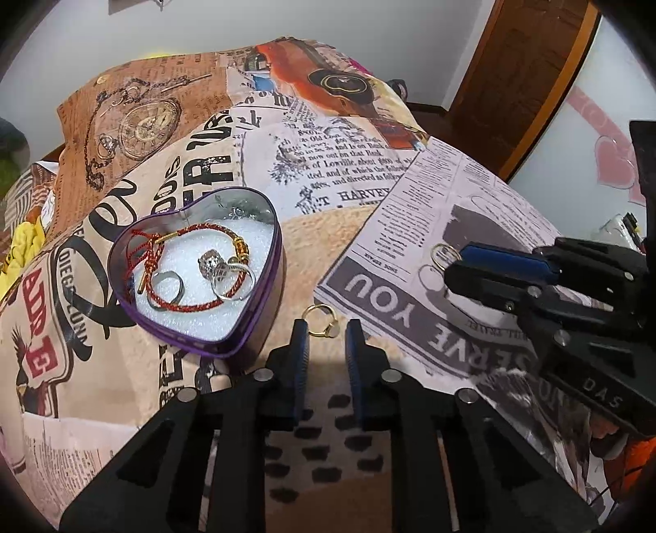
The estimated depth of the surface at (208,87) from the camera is 32.4 cm.
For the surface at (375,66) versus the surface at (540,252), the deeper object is the surface at (375,66).
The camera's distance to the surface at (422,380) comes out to 11.4 cm.
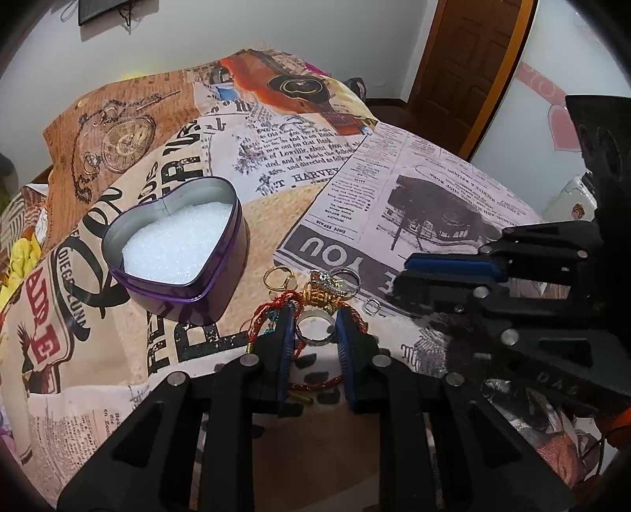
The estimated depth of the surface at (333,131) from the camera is 26.0 cm.
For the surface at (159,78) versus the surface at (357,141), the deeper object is the surface at (159,78).
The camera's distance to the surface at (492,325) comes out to 7.4 cm.
